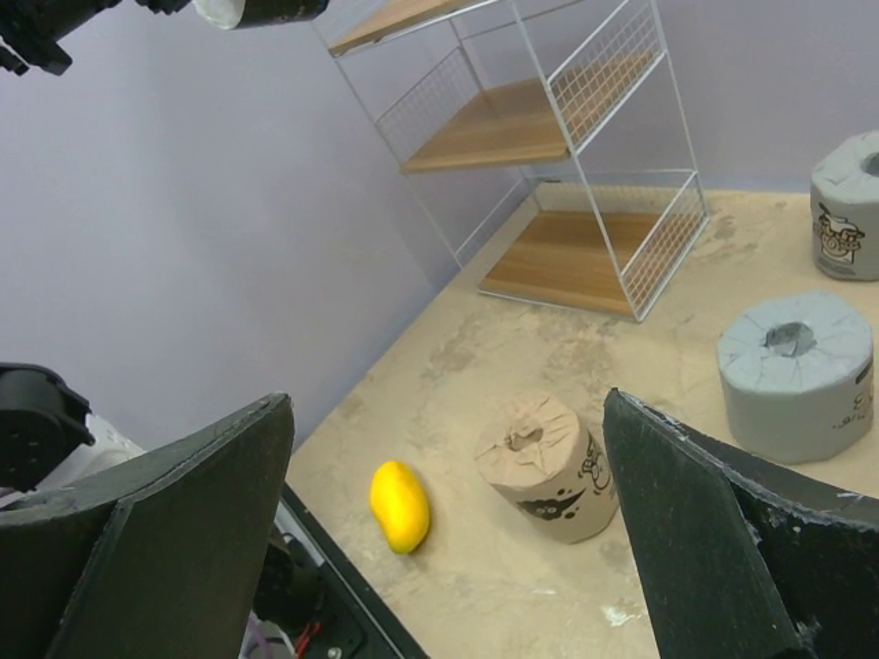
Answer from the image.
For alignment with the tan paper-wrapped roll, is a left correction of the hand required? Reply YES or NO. NO
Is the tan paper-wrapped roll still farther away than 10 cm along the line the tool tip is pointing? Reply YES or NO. YES
